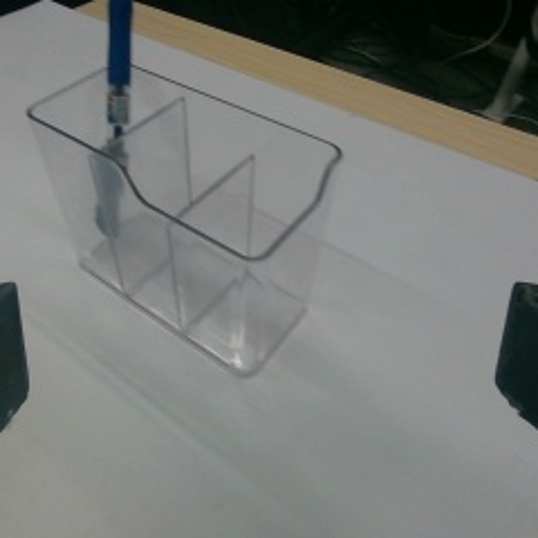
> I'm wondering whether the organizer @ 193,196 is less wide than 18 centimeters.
yep
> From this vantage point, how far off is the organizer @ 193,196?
27.2 centimeters
